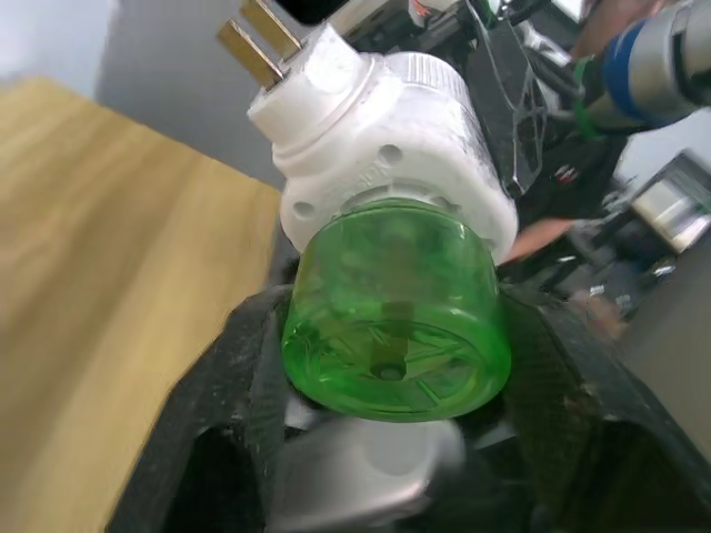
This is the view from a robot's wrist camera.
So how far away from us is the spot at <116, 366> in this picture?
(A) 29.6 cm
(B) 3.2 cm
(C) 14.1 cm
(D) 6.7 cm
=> (A) 29.6 cm
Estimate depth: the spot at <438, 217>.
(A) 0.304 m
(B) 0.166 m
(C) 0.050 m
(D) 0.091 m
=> (D) 0.091 m
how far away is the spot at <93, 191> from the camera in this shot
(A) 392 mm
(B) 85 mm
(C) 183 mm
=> (A) 392 mm
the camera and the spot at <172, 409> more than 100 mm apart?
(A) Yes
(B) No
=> (B) No
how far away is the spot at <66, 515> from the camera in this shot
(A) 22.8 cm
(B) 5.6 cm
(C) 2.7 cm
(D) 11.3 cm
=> (A) 22.8 cm
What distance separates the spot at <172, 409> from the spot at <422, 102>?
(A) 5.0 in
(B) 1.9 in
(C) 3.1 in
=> (C) 3.1 in
